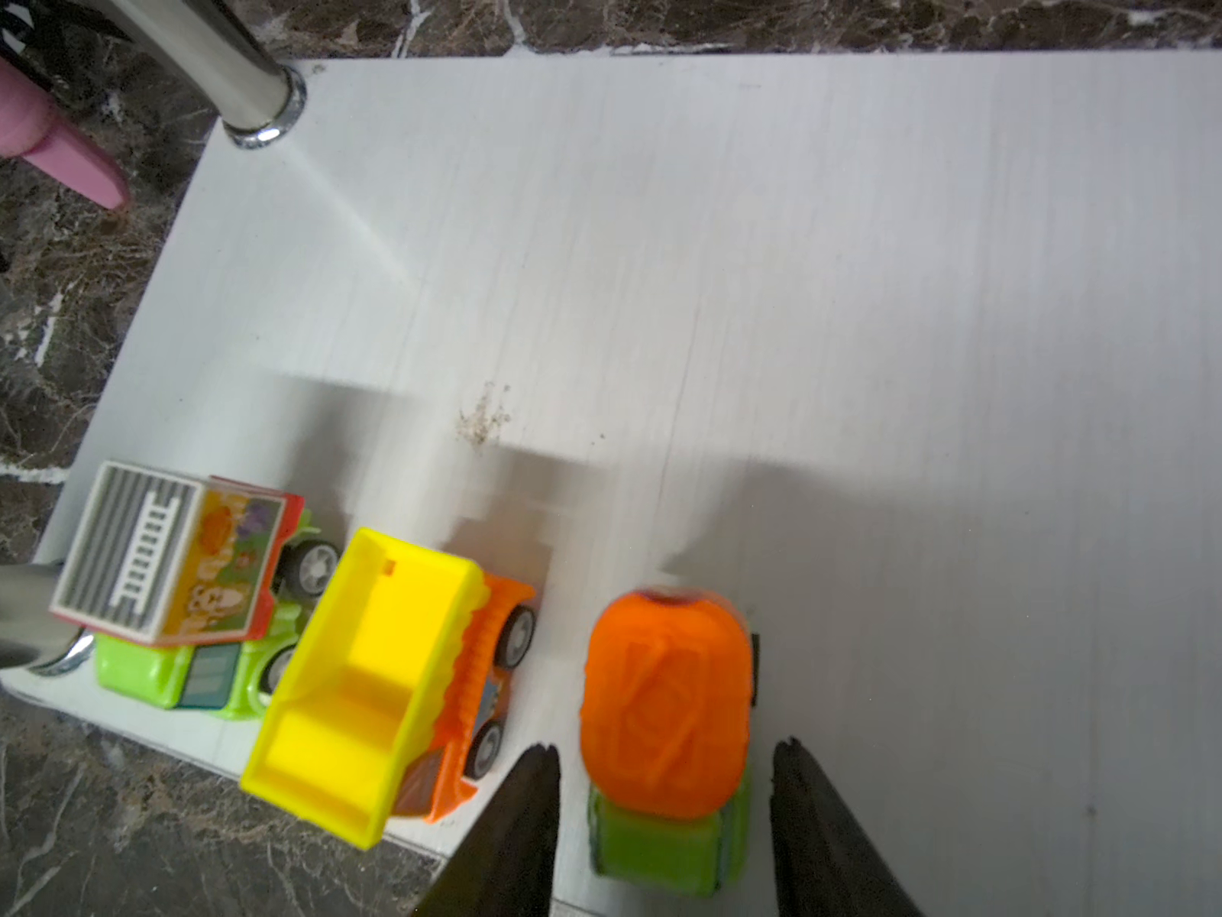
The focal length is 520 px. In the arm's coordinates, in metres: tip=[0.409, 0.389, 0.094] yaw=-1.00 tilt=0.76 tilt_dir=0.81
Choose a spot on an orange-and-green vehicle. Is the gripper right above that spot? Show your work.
Orange-and-green vehicle: at (666, 698)
Going straight down, the gripper lands at: (659, 764)
Error right in the picture ≈ 0.007 m
Error up in the picture ≈ 0.015 m
Picture right, in the arm's axes = (cos(yaw), sin(yaw)) = (cos(-1.00), sin(-1.00)) = (0.540, -0.841)
Picture up, in the arm's axes = (-sin(yaw), cos(yaw)) = (0.841, 0.540)
Move = error right × picture right + error up × picture up = 0.007 × (0.540, -0.841) + 0.015 × (0.841, 0.540) = (0.016, 0.002) m
Target = tip + move = (0.409, 0.389) + (0.016, 0.002) = (0.425, 0.391) m
Distance to move = √(0.016² + 0.002²) = 0.016 m
Lined up (within 0.02 m)? 0.016 < 0.02, so yes
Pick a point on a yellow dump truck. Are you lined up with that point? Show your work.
Yellow dump truck: at (376, 675)
Going straight down, the gripper lands at: (659, 764)
Error right in the picture ≈ -0.047 m
Error up in the picture ≈ 0.015 m
Picture right, in the arm's axes = (cos(yaw), sin(yaw)) = (cos(-1.00), sin(-1.00)) = (0.540, -0.841)
Picture up, in the arm's axes = (-sin(yaw), cos(yaw)) = (0.841, 0.540)
Move = error right × picture right + error up × picture up = -0.047 × (0.540, -0.841) + 0.015 × (0.841, 0.540) = (-0.013, 0.048) m
Target = tip + move = (0.409, 0.389) + (-0.013, 0.048) = (0.396, 0.437) m
Distance to move = √((-0.013)² + 0.048²) = 0.050 m
Lined up (within 0.02 m)? 0.050 ≥ 0.02, so no
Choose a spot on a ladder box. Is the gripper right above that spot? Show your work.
Ladder box: at (170, 571)
Going straight down, the gripper lands at: (659, 764)
Error right in the picture ≈ -0.087 m
Error up in the picture ≈ 0.032 m
Picture right, in the arm's axes = (cos(yaw), sin(yaw)) = (cos(-1.00), sin(-1.00)) = (0.540, -0.841)
Picture up, in the arm's axes = (-sin(yaw), cos(yaw)) = (0.841, 0.540)
Move = error right × picture right + error up × picture up = -0.087 × (0.540, -0.841) + 0.032 × (0.841, 0.540) = (-0.020, 0.090) m
Target = tip + move = (0.409, 0.389) + (-0.020, 0.090) = (0.389, 0.479) m
Distance to move = √((-0.020)² + 0.090²) = 0.092 m
Lined up (within 0.02 m)? 0.092 ≥ 0.02, so no
